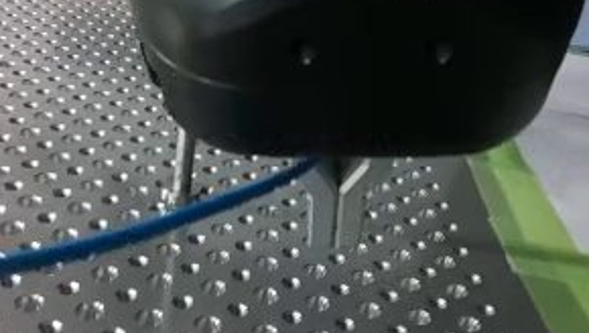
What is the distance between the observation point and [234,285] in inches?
9.18

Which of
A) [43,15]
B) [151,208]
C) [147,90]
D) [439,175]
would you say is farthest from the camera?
[43,15]

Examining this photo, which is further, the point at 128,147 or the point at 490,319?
the point at 128,147

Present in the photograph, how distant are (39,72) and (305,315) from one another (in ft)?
0.811

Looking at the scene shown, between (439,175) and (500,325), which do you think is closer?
(500,325)

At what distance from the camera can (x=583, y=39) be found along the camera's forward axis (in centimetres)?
73.8

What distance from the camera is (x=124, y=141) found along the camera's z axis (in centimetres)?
31.8

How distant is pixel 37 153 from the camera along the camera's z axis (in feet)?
0.957

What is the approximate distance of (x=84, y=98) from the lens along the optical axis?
35.5 centimetres

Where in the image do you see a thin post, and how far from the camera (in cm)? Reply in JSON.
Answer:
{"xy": [181, 167], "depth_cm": 27.0}

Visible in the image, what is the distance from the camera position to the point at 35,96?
1.126ft

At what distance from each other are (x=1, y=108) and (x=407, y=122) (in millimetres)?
295

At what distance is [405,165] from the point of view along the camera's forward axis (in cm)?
35.4

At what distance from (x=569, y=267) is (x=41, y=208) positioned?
0.239 meters

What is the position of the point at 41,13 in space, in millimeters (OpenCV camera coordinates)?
(-187, -113, 465)

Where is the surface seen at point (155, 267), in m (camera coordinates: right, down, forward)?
(-0.053, 0.039, 0.235)

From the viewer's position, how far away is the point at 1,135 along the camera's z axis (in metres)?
0.301

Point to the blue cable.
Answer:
(57, 252)

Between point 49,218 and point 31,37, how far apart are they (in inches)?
8.40
